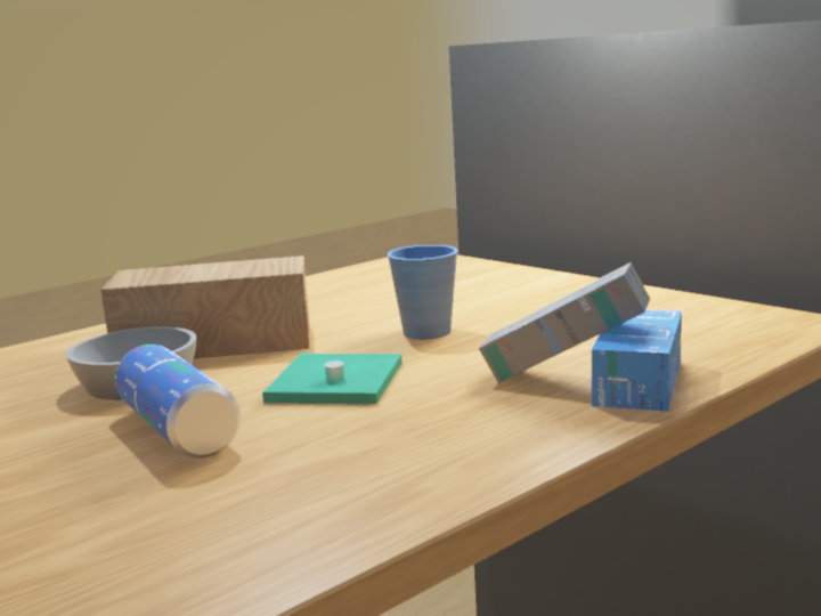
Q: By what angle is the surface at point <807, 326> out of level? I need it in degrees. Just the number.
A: 0
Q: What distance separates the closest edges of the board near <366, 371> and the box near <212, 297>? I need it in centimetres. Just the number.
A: 4.2
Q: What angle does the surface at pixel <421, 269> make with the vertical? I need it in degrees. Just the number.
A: 7
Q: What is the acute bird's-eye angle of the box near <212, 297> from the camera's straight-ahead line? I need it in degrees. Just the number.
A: 85
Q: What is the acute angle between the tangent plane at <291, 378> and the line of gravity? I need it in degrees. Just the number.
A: 90
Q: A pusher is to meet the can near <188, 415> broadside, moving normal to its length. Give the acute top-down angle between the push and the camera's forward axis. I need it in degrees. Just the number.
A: 58
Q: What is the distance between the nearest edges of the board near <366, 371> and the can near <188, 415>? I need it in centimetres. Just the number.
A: 5.0
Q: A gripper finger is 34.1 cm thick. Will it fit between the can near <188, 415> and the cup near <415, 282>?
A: No.
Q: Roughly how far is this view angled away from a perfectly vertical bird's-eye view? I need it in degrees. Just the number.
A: 75
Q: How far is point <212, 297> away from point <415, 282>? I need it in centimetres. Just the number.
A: 18.8
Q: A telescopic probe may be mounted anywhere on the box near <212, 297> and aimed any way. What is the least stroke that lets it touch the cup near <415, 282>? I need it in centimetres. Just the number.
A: 8.1
